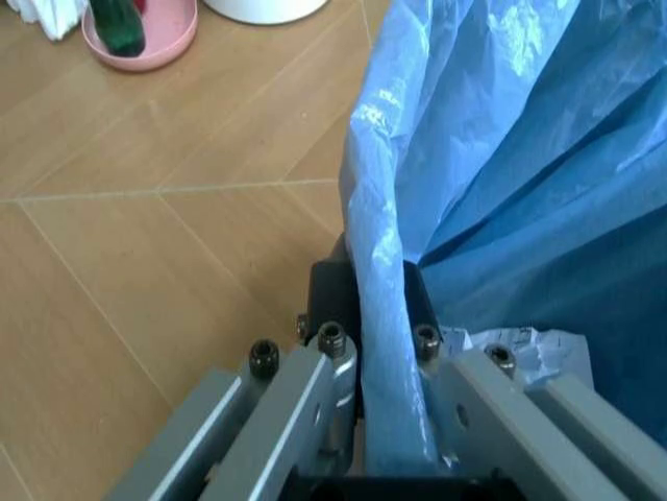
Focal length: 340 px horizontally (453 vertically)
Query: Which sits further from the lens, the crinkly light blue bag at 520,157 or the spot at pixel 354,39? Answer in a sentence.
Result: Of the spot at pixel 354,39 and the crinkly light blue bag at 520,157, the one with the larger depth is the spot at pixel 354,39.
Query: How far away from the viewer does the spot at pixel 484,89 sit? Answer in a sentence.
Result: The spot at pixel 484,89 is at a depth of 14.5 centimetres.
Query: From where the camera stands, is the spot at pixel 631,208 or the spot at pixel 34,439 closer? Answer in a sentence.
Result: In this photo, of the spot at pixel 631,208 and the spot at pixel 34,439, the one closer to the camera is the spot at pixel 631,208.
